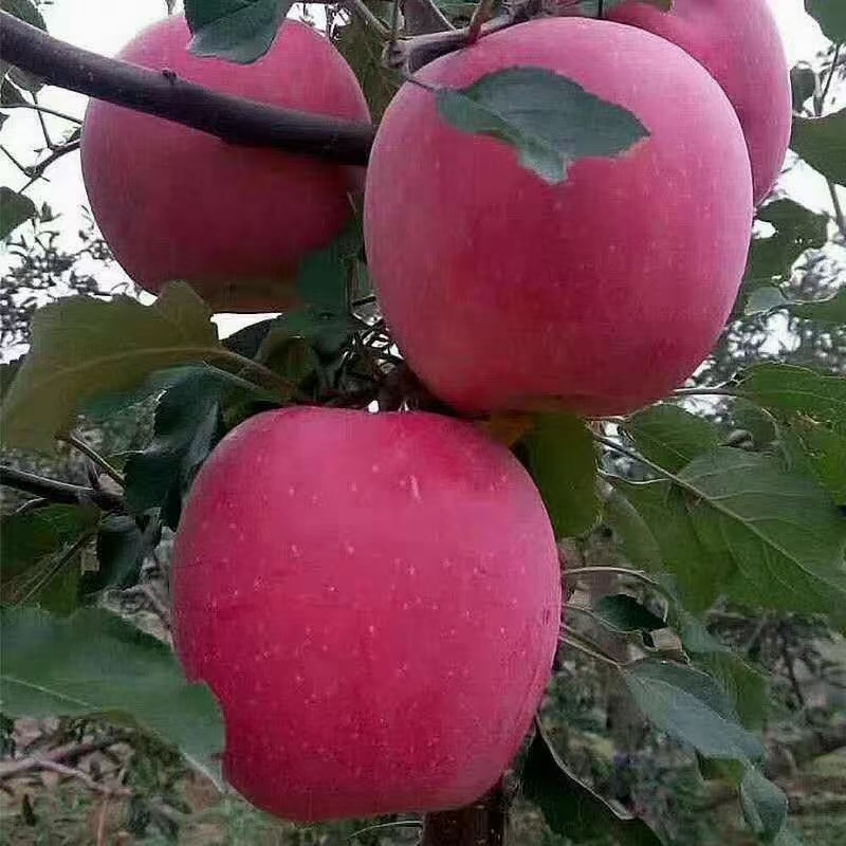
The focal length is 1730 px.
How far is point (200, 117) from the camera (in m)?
0.439
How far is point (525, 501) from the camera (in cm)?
43.7
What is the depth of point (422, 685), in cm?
41.4
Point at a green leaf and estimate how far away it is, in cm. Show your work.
Position in the image: (541, 118)
Edge pixels: (436, 95), (647, 135)
Size in pixels = √((647 - 436)² + (135 - 95)²) = 215 px
Actual size ≈ 4.6 cm
Distance from the camera = focal length × actual size / size in pixels = 1730 × 4.6 / 215 = 37.0 cm
